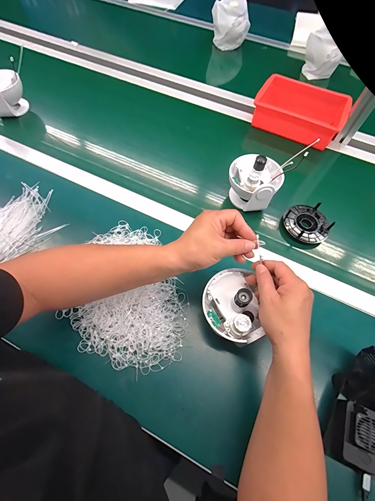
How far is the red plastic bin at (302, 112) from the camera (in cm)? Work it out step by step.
Edge pixels: (255, 96), (344, 125)
Actual size ~ 27.4 cm
Apparent size = sqrt((344 - 255)**2 + (125 - 96)**2) = 94 px
Focal length ~ 240 px
Depth = focal length * actual size / apparent size = 240 * 27.4 / 94 = 70.0 cm
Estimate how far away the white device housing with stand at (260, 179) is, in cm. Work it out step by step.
Edge pixels: (256, 154), (256, 211)
Actual size ~ 12.8 cm
Apparent size = 211 - 154 = 57 px
Depth = focal length * actual size / apparent size = 240 * 12.8 / 57 = 53.9 cm
